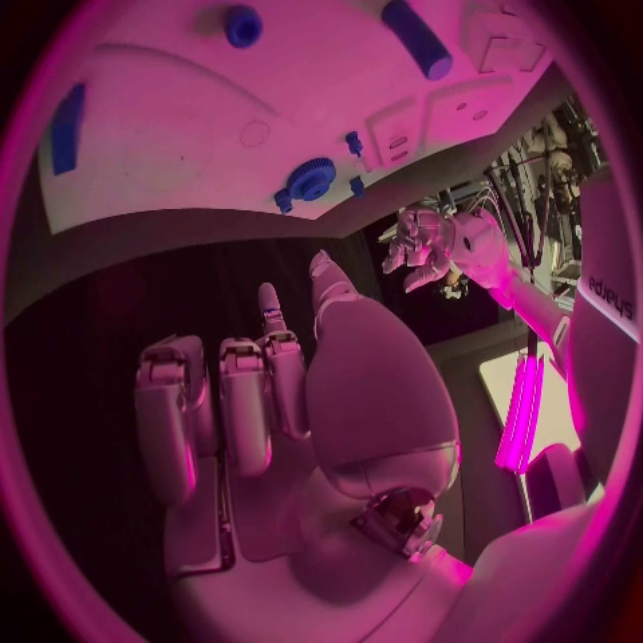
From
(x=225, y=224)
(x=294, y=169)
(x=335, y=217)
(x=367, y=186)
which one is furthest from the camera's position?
(x=335, y=217)

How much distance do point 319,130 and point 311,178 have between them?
2.17 inches

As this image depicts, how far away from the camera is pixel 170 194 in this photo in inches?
4.14

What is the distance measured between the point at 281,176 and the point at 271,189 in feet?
0.07

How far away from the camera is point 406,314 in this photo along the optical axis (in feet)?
8.49

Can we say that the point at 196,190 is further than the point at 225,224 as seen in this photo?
No

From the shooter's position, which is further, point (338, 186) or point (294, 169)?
point (338, 186)

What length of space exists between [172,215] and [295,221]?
0.807 ft

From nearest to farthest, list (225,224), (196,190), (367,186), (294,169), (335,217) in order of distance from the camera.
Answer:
1. (196,190)
2. (294,169)
3. (225,224)
4. (367,186)
5. (335,217)

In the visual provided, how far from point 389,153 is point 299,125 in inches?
5.41

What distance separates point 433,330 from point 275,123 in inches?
120.50

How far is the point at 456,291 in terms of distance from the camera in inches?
66.06

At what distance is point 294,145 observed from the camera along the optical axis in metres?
0.13

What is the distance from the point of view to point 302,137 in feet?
0.41

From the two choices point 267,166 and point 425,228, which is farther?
point 425,228

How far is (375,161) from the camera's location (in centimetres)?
21.1

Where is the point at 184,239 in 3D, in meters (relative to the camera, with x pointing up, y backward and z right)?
(0.083, -0.182, -0.168)

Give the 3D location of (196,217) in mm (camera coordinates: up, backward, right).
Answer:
(92, -160, -133)

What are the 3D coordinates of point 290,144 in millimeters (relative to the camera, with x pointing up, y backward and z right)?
(125, -129, -24)

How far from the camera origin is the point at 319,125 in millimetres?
118

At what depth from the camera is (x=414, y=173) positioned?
0.29m

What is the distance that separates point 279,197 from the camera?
199 millimetres

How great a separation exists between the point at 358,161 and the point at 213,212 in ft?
0.62
